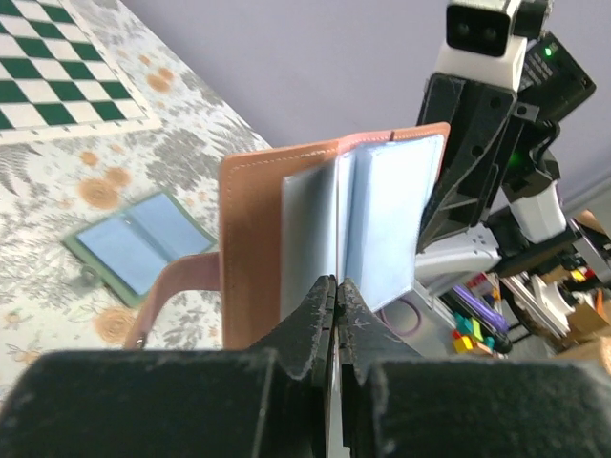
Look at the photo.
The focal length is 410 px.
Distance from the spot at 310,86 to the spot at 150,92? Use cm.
28.3 cm
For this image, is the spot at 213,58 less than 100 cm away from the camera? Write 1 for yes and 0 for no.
1
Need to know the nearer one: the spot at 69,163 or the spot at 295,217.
the spot at 295,217
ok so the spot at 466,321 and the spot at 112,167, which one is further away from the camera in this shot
the spot at 466,321
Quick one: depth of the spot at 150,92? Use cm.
68.9 cm
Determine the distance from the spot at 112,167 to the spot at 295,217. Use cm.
46.6 cm
